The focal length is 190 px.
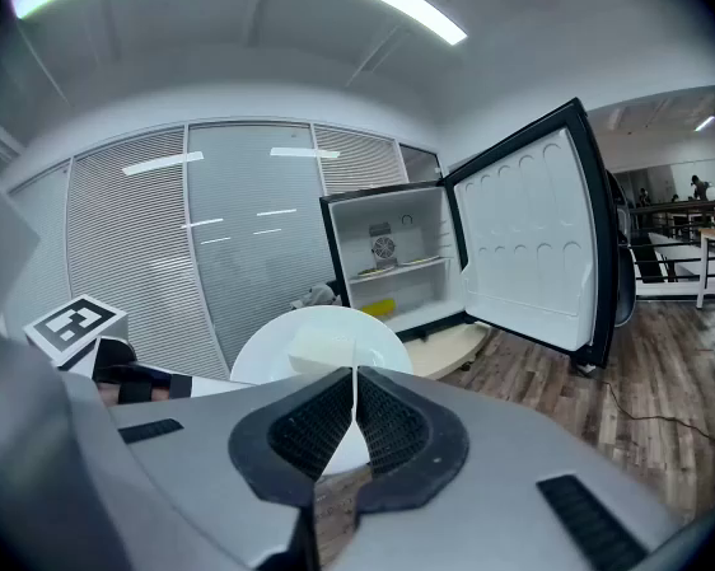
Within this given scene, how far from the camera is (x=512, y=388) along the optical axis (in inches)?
37.55

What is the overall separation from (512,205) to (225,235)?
5.016ft

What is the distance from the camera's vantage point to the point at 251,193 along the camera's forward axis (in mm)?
1248

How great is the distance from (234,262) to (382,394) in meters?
1.448

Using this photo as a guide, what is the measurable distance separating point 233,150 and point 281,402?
5.887 feet

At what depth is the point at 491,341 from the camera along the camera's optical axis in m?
1.486

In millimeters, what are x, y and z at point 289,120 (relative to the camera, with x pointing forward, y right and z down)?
(1336, -614, -1484)

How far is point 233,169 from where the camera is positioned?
1161 millimetres

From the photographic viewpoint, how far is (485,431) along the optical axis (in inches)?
1.88

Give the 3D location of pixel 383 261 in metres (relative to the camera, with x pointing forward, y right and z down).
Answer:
(0.740, 0.102, -0.094)

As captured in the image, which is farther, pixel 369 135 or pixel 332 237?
pixel 369 135

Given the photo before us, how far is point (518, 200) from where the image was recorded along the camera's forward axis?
312mm

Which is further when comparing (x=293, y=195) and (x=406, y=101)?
(x=406, y=101)

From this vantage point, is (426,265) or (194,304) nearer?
(426,265)

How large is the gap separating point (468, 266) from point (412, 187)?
11.11 inches

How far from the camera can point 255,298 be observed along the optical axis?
129.8 centimetres

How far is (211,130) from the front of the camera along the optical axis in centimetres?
102.2
